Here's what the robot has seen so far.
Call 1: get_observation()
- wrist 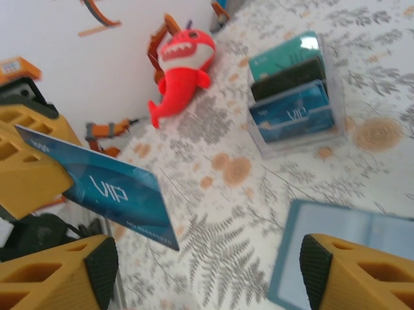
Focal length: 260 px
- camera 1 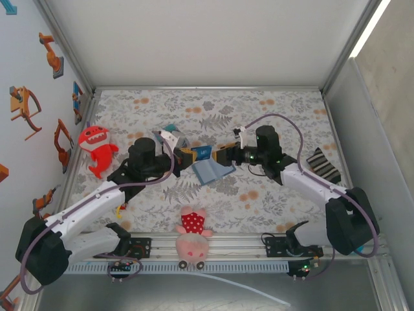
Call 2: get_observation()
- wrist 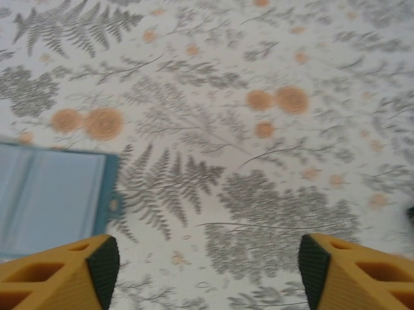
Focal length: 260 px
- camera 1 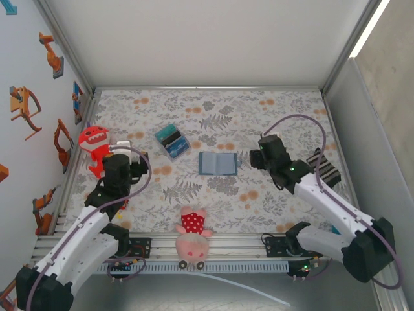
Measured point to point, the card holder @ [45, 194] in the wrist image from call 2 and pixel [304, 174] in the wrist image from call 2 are 258 mm apart.
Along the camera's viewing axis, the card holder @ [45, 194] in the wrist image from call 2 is 237 mm out.
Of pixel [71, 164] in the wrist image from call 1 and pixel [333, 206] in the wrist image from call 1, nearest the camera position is pixel [71, 164] in the wrist image from call 1.
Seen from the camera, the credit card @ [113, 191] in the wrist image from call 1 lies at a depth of 112 mm.
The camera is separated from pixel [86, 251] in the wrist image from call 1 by 76 mm.
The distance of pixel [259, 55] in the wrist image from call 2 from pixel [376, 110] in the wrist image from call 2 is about 158 mm.
